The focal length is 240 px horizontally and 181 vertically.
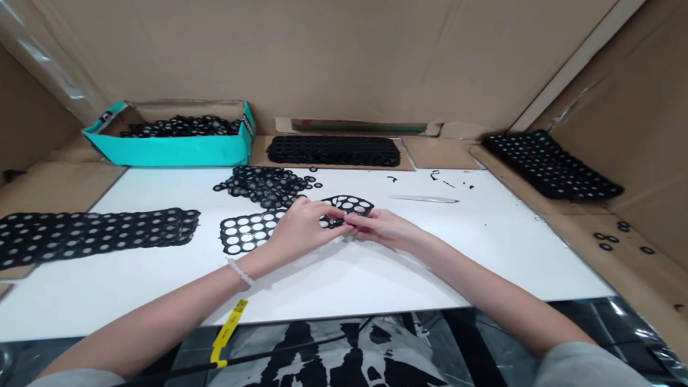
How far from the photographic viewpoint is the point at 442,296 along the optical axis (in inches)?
13.32

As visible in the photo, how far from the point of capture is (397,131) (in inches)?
30.67

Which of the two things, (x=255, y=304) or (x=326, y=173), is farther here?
(x=326, y=173)

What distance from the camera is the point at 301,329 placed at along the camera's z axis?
0.36m

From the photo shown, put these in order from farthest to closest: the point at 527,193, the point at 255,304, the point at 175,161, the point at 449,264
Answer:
the point at 527,193 > the point at 175,161 > the point at 449,264 > the point at 255,304

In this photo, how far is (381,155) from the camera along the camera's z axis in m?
0.60

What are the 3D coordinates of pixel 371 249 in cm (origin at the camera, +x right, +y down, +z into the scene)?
(4.6, 12.7, 40.1)

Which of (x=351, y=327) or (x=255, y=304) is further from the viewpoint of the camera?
(x=351, y=327)

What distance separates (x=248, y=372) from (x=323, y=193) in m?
0.40

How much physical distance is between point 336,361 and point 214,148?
0.52m

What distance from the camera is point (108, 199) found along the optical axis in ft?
1.42

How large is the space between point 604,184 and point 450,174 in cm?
31.4

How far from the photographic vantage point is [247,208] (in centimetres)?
45.1

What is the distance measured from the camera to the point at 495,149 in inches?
28.01

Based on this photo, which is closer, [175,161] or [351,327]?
[351,327]

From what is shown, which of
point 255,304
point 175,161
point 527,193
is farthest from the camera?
point 527,193

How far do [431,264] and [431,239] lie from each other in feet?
0.18

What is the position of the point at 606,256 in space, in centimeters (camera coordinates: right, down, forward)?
(46.4, 14.9, 44.0)

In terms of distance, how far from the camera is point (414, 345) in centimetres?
35.5

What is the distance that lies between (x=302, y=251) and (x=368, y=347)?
0.723ft

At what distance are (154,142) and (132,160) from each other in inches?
3.78

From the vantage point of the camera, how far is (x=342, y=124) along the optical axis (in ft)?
2.38

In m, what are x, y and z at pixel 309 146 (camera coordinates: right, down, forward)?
(-0.083, -0.145, 0.590)
